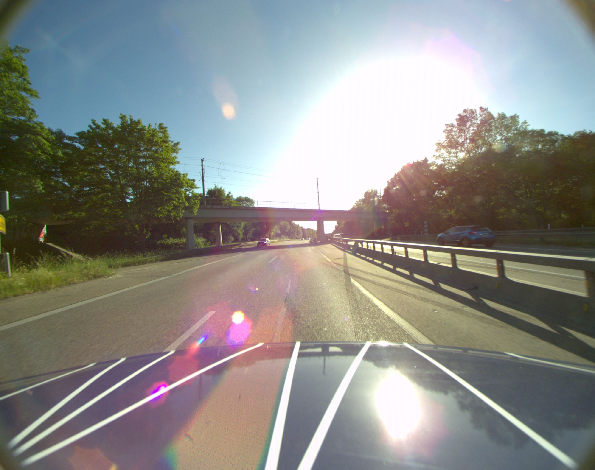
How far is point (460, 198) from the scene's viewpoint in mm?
37371

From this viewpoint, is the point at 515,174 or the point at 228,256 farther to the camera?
the point at 515,174

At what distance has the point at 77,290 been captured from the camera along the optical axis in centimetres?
739

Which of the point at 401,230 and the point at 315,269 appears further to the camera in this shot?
the point at 401,230

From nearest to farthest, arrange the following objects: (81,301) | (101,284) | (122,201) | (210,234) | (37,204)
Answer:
(81,301), (101,284), (37,204), (122,201), (210,234)

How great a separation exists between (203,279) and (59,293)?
429 centimetres

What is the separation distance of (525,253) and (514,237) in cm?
183

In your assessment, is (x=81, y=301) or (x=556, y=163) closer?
(x=81, y=301)

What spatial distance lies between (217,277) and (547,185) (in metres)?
46.5

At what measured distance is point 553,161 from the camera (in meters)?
26.9

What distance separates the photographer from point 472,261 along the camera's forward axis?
15.5 ft

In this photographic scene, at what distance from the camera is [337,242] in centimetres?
2769

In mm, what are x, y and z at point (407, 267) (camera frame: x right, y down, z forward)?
(4083, 1108, 7835)

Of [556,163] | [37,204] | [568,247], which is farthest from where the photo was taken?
[556,163]

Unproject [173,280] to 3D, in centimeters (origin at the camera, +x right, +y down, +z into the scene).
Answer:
(-517, 176, 861)

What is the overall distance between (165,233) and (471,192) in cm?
5433

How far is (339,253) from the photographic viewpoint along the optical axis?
1709 centimetres

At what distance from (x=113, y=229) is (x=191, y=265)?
1080 inches

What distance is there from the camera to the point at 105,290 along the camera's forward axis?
7.23m

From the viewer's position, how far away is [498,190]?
3303 centimetres

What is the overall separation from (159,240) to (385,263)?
124ft

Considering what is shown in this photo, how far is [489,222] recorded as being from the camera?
1402 inches

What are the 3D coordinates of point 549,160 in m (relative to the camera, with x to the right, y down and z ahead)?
(32.62, -9.92, 27.13)
